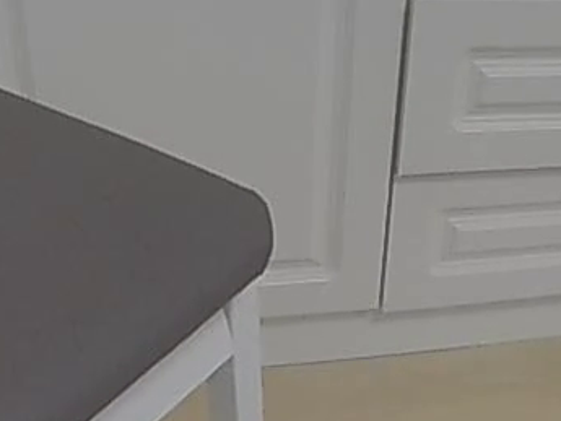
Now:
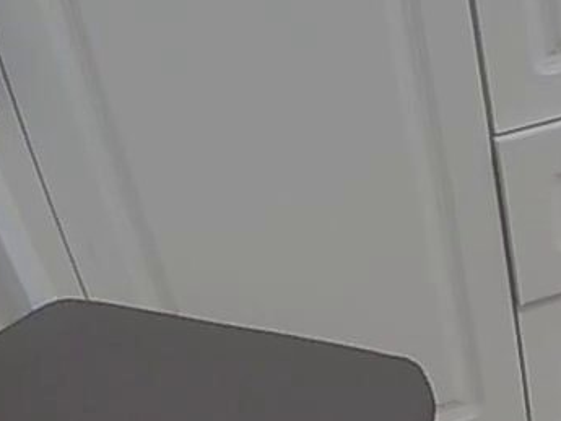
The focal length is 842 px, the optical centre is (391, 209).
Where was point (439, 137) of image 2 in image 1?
out of view
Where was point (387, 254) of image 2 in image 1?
[271, 88]
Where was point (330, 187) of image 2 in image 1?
[226, 3]
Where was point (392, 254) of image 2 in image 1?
[276, 90]
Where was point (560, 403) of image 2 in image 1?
[415, 287]
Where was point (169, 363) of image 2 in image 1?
[1, 143]
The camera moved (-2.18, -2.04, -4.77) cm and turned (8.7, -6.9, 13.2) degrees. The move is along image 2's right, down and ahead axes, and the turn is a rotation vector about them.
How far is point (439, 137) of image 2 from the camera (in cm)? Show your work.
Same point in image 1: out of view, so can't triangulate
Depth ≈ 76.7 cm
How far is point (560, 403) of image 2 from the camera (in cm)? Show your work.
Same point in image 1: (415, 287)
Lens distortion: small
Corrected for the turn = (415, 287) rotated by (-8.7, 6.9, -13.2) degrees = (552, 400)
Disparity in x = 552 − 560 = -8 px, too small to triangulate
Depth ≈ 93.1 cm
